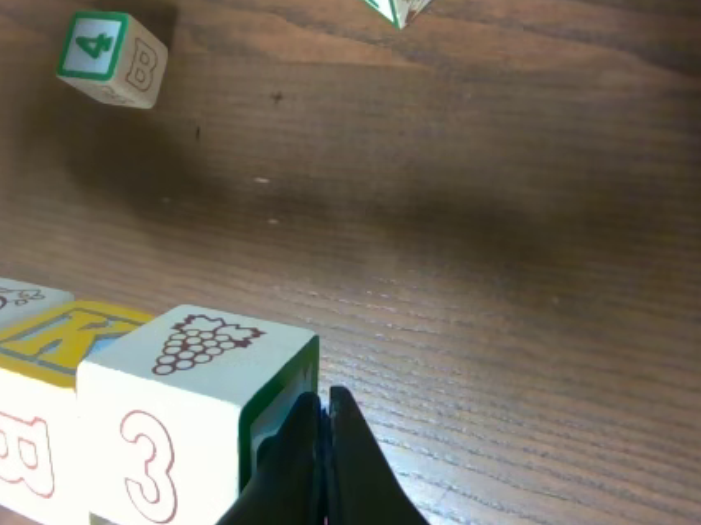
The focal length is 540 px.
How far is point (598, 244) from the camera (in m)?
0.177
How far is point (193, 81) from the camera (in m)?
0.230
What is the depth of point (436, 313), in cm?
18.9
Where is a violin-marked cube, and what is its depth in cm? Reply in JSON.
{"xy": [112, 58], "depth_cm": 20.6}
